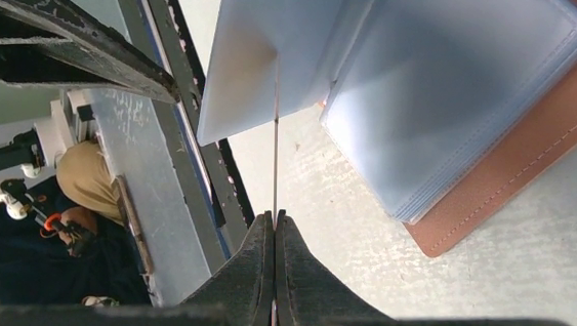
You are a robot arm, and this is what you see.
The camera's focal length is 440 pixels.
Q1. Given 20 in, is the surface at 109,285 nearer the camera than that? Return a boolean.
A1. false

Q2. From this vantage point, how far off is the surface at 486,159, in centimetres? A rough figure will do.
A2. 14 cm

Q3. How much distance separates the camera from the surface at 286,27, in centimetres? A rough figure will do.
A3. 15 cm

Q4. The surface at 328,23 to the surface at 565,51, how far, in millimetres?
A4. 81 mm

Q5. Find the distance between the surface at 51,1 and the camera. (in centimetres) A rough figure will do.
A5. 12 cm

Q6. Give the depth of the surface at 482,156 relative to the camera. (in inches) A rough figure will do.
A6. 5 in

